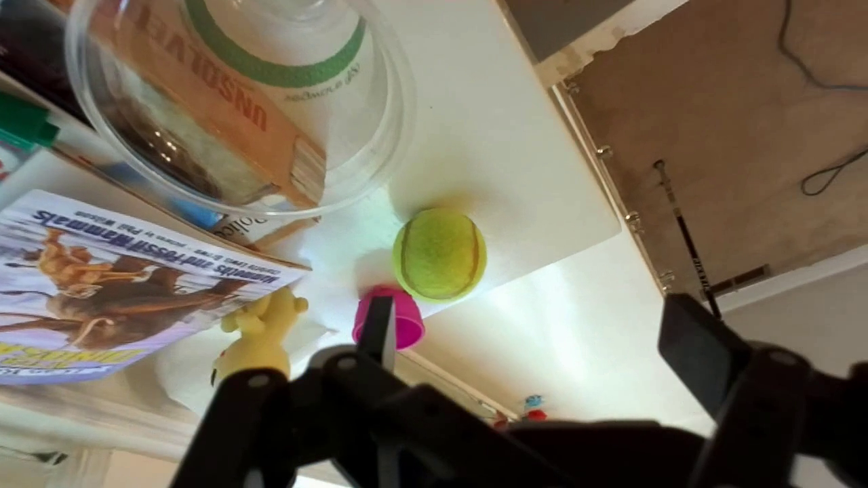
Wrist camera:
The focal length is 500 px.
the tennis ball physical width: 6.0 centimeters
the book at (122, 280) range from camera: 26.3 centimeters
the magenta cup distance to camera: 39.0 centimeters
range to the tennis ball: 30.6 centimeters
